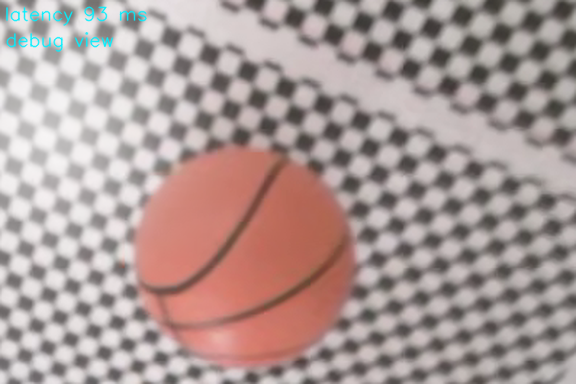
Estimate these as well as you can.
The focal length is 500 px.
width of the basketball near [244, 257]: 0.055m
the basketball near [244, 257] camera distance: 0.114m
